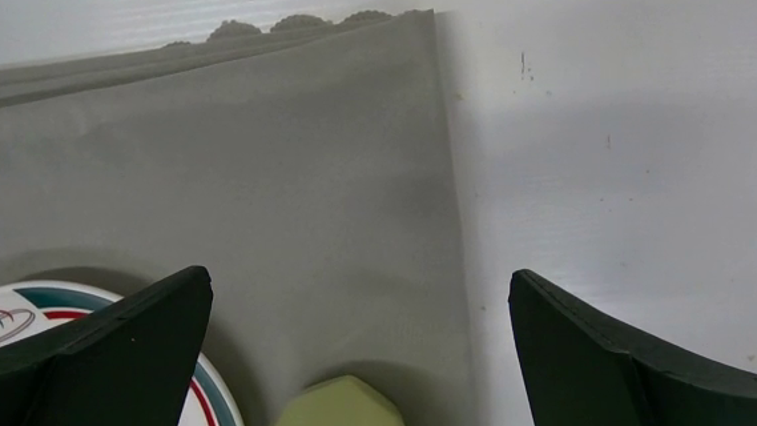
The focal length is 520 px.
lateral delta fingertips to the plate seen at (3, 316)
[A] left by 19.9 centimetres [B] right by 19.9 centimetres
A
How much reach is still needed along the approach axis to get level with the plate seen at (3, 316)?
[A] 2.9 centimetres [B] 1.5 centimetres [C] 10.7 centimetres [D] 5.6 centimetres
D
